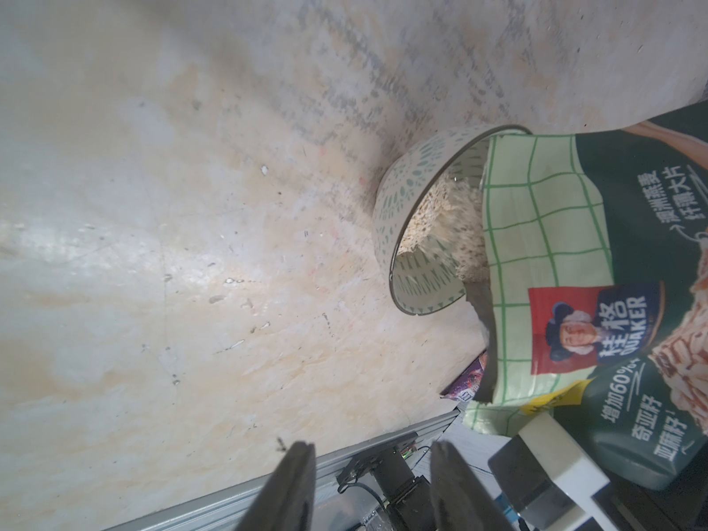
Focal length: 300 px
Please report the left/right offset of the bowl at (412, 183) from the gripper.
right by 0.024m
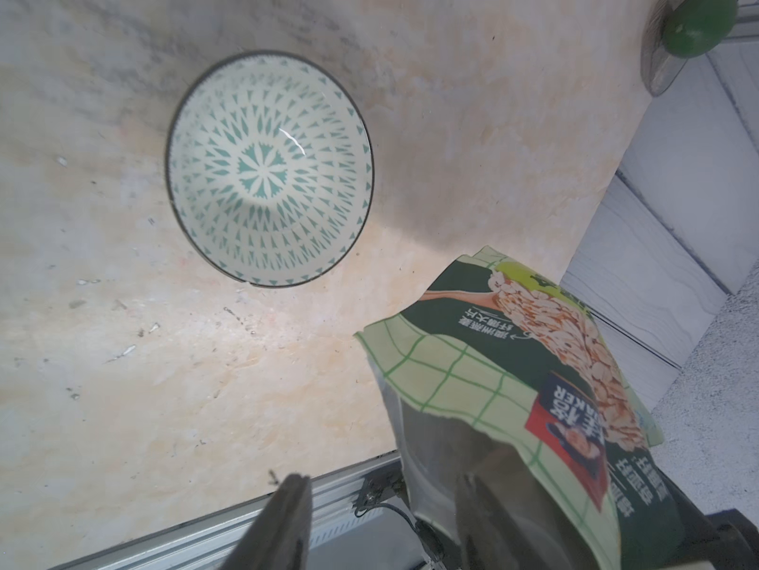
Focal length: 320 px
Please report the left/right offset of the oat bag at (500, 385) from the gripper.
right by 0.054m
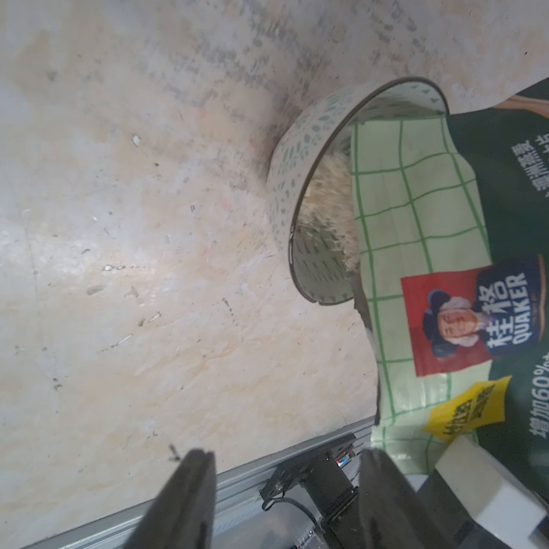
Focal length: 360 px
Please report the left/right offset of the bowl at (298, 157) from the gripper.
right by 0.010m
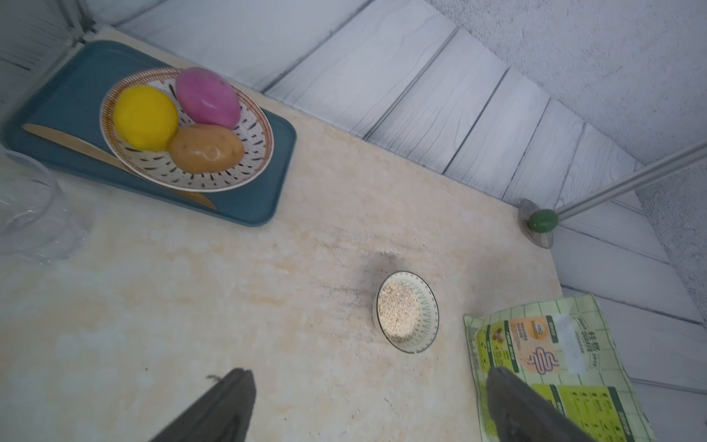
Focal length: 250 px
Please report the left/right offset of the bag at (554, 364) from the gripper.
right by 0.277m
